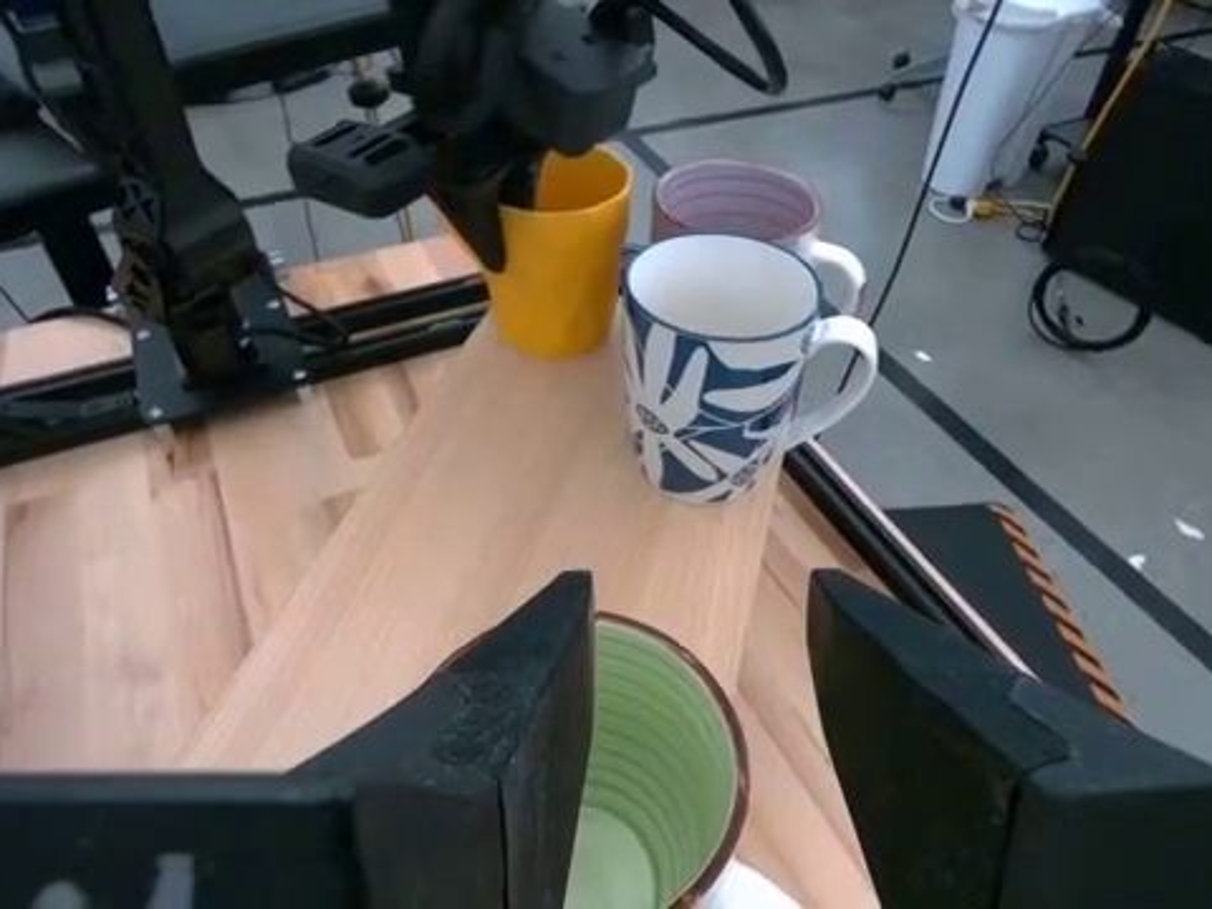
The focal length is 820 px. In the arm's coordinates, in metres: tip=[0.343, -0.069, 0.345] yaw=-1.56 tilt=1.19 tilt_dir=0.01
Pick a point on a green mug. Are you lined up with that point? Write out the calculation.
Green mug: pixel (665, 784)
Going straight down, the gripper lands: below the image
Error right in the image ≈ 0.002 m
Error up in the image ≈ 0.045 m
Image right, in the arm's axes = (cos(yaw), sin(yaw)) = (cos(-1.56), sin(-1.56)) = (0.011, -1.000)
Image up, in the arm's axes = (-sin(yaw), cos(yaw)) = (1.000, 0.011)
Move = error right * image right + error up * image up = 0.002 * (0.011, -1.000) + 0.045 * (1.000, 0.011) = (0.045, -0.002) m
Target = tip + move = (0.343, -0.069) + (0.045, -0.002) = (0.388, -0.071) m
Length of the move = sqrt(0.045^2 + (-0.002)^2) = 0.045 m
Lined up (within 0.02 m)? 0.045 >= 0.02, so no
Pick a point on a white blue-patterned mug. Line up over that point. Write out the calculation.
White blue-patterned mug: pixel (725, 332)
Going straight down, the gripper lands: below the image
Error right in the image ≈ 0.029 m
Error up in the image ≈ 0.213 m
Image right, in the arm's axes = (cos(yaw), sin(yaw)) = (cos(-1.56), sin(-1.56)) = (0.011, -1.000)
Image up, in the arm's axes = (-sin(yaw), cos(yaw)) = (1.000, 0.011)
Move = error right * image right + error up * image up = 0.029 * (0.011, -1.000) + 0.213 * (1.000, 0.011) = (0.213, -0.027) m
Target = tip + move = (0.343, -0.069) + (0.213, -0.027) = (0.556, -0.096) m
Length of the move = sqrt(0.213^2 + (-0.027)^2) = 0.215 m
Lined up already (within 0.02 m)? 0.215 >= 0.02, so no
